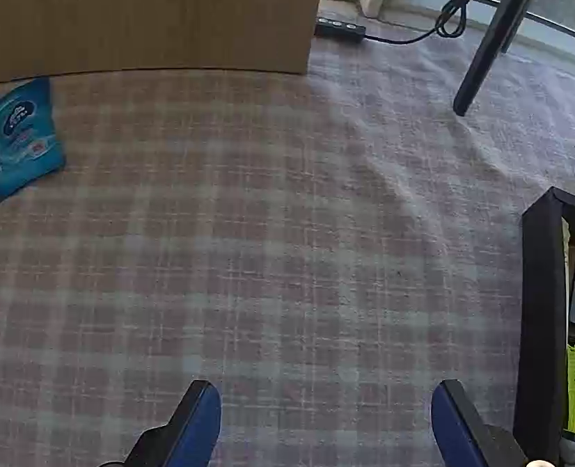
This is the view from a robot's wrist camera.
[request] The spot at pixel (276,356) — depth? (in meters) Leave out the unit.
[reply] 0.243
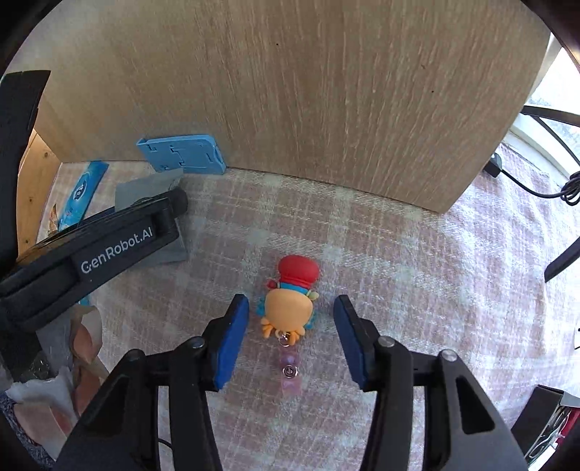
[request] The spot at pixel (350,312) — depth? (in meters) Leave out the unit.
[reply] 0.100
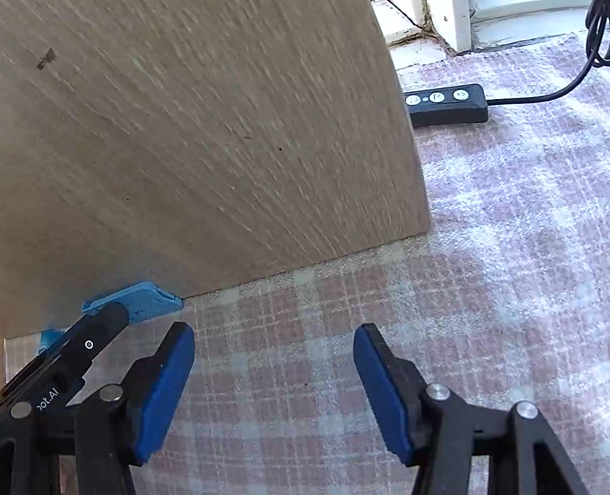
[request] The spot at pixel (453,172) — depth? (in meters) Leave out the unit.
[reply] 0.158
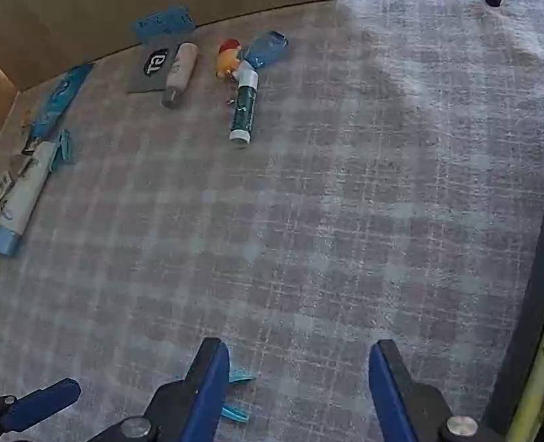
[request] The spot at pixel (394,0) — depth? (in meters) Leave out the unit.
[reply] 0.312
